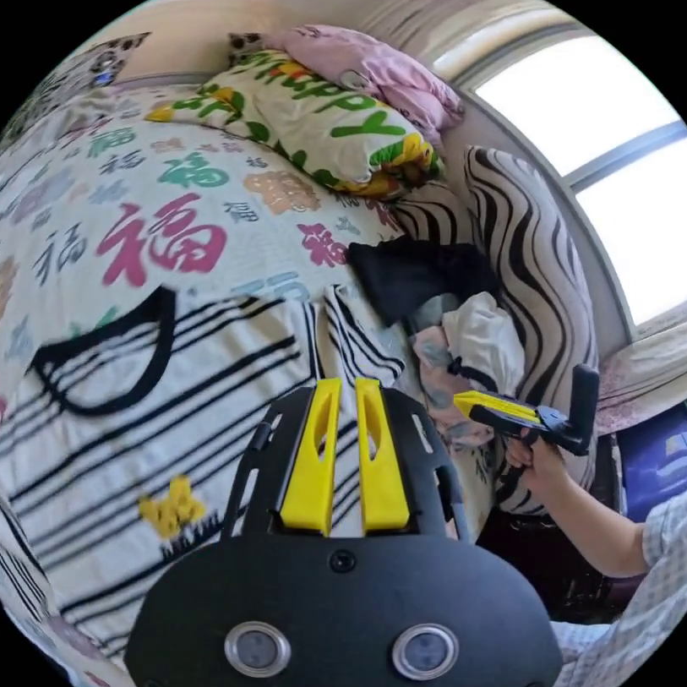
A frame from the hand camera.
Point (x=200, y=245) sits 13.3 inches from the camera.
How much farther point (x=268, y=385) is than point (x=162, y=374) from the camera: 2.6 inches.
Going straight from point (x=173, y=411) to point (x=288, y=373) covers 6.3 inches.
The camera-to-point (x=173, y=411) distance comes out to 9.1 inches.
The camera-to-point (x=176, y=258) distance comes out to 12.1 inches.
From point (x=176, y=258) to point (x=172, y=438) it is 10.4 inches.
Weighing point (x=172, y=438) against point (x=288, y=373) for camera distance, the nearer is point (x=172, y=438).
